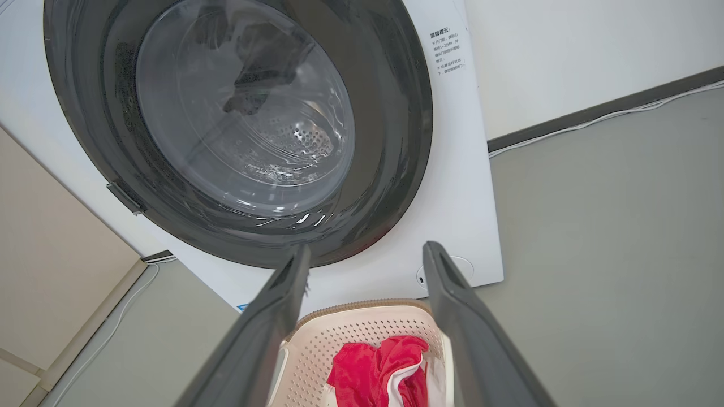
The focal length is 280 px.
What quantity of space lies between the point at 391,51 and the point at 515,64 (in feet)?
2.732

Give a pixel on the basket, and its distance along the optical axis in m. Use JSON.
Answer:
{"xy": [362, 334], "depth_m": 0.571}

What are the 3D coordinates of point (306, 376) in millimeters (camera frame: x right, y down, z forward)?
(-112, 298, 546)

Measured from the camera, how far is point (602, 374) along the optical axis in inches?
16.76

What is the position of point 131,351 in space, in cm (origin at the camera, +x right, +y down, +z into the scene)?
(-85.1, 46.6, 99.3)

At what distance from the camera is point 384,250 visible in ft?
1.808

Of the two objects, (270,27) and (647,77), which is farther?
(647,77)

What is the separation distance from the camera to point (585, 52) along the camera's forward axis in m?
0.875

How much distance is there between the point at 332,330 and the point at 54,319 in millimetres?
1377

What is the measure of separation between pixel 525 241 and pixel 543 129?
1.914ft

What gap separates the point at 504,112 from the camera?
1.003 metres

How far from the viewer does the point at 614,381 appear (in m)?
0.411

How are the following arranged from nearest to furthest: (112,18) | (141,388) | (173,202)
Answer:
(112,18) < (173,202) < (141,388)

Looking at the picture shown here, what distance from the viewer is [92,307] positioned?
126.0 cm

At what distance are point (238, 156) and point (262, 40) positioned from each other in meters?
0.189

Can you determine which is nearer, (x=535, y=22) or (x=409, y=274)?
(x=409, y=274)

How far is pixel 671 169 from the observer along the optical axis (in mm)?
695

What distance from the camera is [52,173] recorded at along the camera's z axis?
1.208 metres
